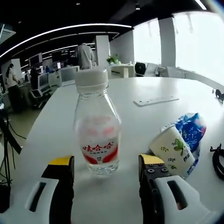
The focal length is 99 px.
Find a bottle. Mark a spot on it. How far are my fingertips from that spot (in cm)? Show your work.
Where the fingertips would meet: pixel (101, 153), depth ~ 12.4 cm
Bottle: pixel (97, 124), depth ~ 9.7 cm
Ahead = object depth - fingertip depth = 9.7 - 12.4 = -2.7 cm
Right of the fingertips ~ -0.3 cm
Down from the fingertips ~ -4.1 cm
Straight-line distance = sqrt(ahead**2 + right**2 + down**2) = sqrt((-2.7)**2 + (-0.3)**2 + (-4.1)**2) = 4.9 cm
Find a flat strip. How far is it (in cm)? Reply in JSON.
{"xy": [155, 100], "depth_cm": 43.1}
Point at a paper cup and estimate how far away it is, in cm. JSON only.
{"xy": [174, 150], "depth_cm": 12.0}
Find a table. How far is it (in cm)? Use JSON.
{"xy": [149, 121], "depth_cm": 29.7}
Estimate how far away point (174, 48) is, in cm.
171.1
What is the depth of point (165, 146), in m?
0.131
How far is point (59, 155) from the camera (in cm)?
20.8
